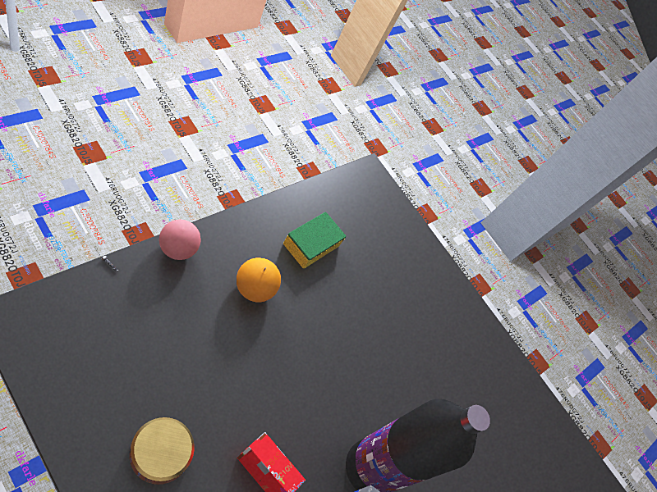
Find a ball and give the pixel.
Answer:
[180, 239]

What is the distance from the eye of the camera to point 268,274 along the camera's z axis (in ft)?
3.21

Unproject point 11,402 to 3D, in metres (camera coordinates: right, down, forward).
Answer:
(-0.793, 0.392, 1.511)

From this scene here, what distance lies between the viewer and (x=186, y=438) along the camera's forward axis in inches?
33.18

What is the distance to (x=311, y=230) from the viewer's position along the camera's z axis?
3.570 ft

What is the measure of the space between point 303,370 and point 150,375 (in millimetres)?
242

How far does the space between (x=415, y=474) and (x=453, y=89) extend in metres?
2.26

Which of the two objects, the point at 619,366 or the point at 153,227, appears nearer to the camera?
the point at 153,227

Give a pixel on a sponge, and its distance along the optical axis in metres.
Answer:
(314,239), 1.080 metres

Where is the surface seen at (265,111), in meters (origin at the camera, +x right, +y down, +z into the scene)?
(-0.238, -0.509, 2.286)

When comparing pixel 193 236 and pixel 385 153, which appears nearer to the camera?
pixel 193 236

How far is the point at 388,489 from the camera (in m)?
0.87

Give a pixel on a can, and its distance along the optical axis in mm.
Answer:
[161, 450], 823 mm

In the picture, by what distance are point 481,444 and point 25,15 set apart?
6.768 ft

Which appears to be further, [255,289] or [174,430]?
[255,289]

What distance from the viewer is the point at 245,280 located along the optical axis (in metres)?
0.97

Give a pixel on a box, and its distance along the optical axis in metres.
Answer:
(270,466), 0.823 metres

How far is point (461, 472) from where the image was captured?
1000mm

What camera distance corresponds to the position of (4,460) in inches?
56.87

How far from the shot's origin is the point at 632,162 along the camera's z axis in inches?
72.04

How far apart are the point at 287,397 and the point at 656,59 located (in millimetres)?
1427
